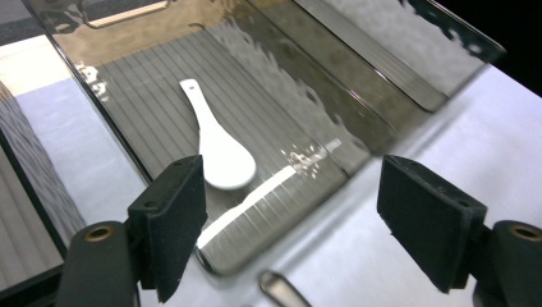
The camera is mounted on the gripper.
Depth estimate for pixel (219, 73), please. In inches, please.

11.7 inches

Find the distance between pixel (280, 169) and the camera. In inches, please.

9.8 inches

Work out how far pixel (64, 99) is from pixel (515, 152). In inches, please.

18.8 inches

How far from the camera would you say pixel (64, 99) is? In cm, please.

25.0 centimeters

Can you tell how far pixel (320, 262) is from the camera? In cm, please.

21.6 centimeters

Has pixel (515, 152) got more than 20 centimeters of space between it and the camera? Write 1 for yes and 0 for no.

1

